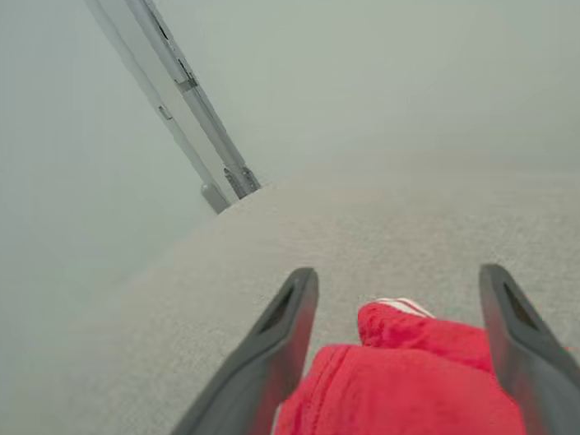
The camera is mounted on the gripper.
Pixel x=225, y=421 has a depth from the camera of 7.1 cm.
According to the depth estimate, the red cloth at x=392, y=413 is 15.6 cm from the camera.
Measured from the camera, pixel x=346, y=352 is 18.5 cm away.
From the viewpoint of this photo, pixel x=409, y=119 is 76.6 cm away.
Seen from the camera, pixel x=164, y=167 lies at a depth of 115.2 cm.
